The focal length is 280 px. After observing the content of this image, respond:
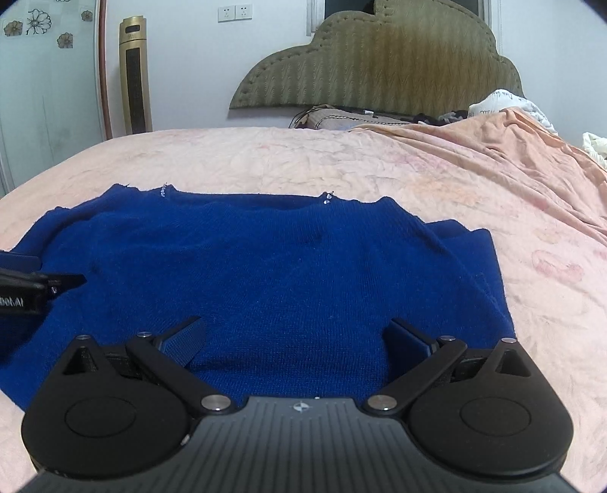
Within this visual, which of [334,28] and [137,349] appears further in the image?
[334,28]

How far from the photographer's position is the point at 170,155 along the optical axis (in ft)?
1.40

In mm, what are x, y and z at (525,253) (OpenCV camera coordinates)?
(225, 4, 211)

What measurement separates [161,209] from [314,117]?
102.9cm

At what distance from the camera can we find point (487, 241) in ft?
0.65

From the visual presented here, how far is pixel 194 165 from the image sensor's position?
1.228 feet

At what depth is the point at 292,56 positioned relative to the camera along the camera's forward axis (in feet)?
3.64

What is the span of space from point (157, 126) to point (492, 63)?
199.2 cm

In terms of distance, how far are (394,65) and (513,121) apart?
35.56 inches

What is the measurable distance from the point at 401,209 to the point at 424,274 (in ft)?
0.25

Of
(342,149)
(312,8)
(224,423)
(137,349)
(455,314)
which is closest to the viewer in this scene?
(224,423)

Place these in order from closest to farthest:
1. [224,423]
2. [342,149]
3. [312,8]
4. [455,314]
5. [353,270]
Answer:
[224,423] → [455,314] → [353,270] → [342,149] → [312,8]

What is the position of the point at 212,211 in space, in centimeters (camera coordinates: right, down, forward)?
(-6.8, -3.1, 21.5)

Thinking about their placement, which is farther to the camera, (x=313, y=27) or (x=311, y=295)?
(x=313, y=27)

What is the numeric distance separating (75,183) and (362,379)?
0.48 meters

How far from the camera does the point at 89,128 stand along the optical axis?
3.471 ft

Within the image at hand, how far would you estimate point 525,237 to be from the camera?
0.765 ft

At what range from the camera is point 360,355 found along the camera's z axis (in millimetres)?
122

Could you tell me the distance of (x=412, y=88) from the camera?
121.9cm

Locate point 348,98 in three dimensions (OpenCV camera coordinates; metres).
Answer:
(0.248, -0.754, 1.247)

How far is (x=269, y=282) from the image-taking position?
0.478ft

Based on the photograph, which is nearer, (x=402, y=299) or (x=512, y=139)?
(x=402, y=299)

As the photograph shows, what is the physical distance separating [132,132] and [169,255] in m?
1.23
